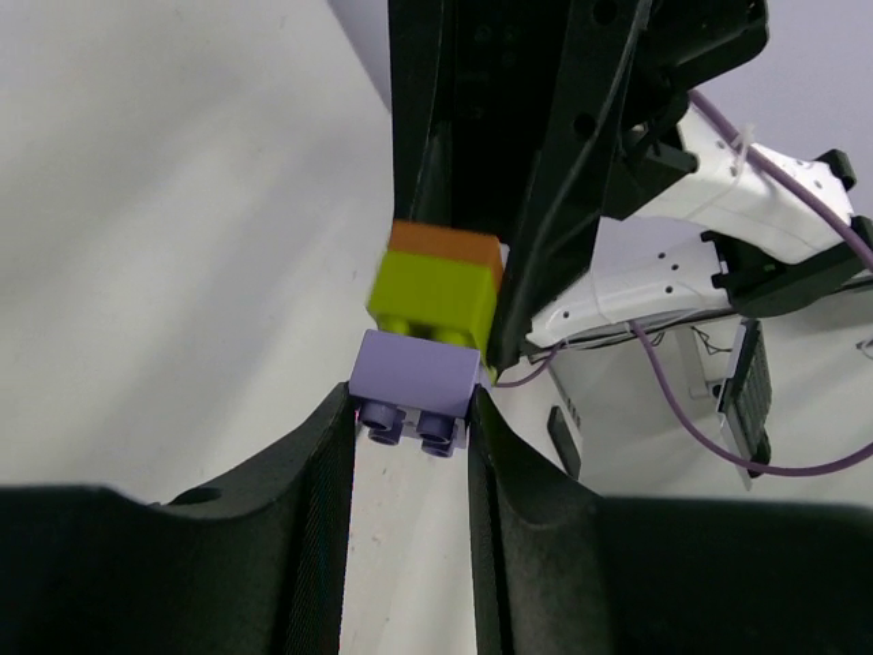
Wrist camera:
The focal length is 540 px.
To fit around the matte purple end brick located at x=413, y=380, the fingers should spread 0.02 meters.
The length of the matte purple end brick located at x=413, y=380 is about 0.03 meters.
The lime green brick located at x=433, y=294 is at a depth of 0.15 meters.
The matte purple end brick located at x=413, y=380 appears at a camera distance of 0.14 meters.
